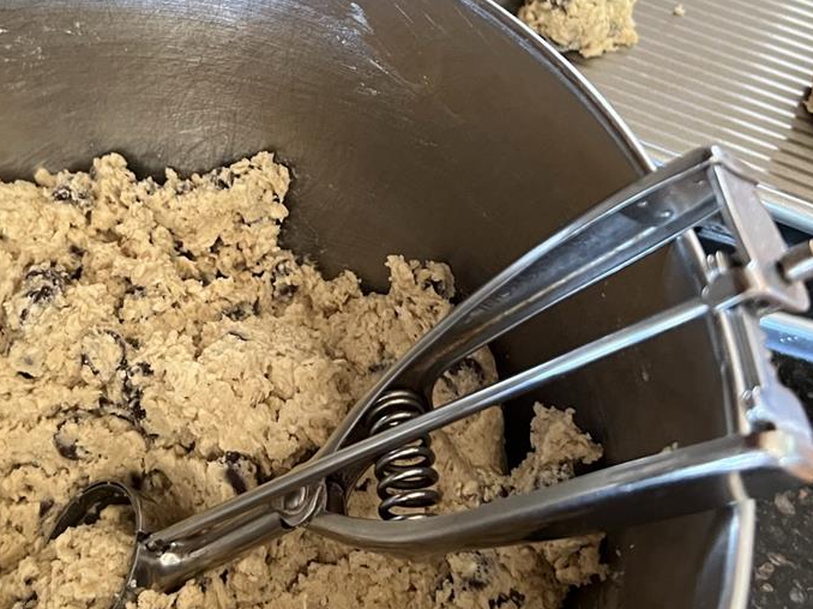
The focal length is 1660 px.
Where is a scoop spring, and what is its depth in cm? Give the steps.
Location: (403, 462)
Edges: (395, 391), (410, 517)
Size in pixels = √((410 − 395)² + (517 − 391)²) = 127 px
Physical size ≈ 3.1 cm
Distance from the camera = focal length × physical size / size in pixels = 1660 × 3.1 / 127 = 40.5 cm
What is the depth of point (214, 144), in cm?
52.8
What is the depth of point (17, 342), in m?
0.50
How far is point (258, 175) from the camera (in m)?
0.52
